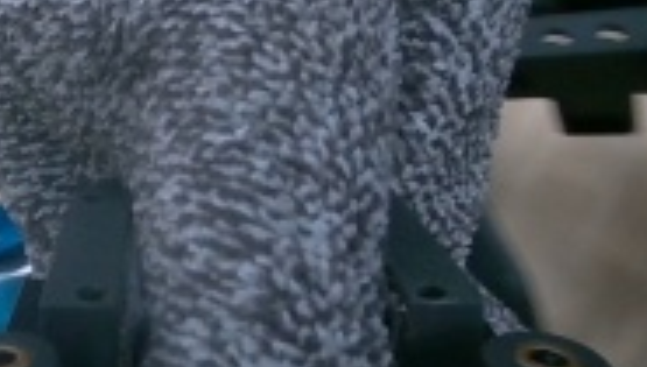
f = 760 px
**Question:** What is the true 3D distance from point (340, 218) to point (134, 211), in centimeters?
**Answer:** 2.3 centimetres

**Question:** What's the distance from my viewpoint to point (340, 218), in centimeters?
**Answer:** 7.5 centimetres

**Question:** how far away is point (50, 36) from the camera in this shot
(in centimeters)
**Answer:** 8.4 centimetres

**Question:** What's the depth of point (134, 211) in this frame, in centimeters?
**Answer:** 8.0 centimetres

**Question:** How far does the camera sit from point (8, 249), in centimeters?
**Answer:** 14.0 centimetres

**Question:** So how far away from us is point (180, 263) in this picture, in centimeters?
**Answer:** 7.1 centimetres

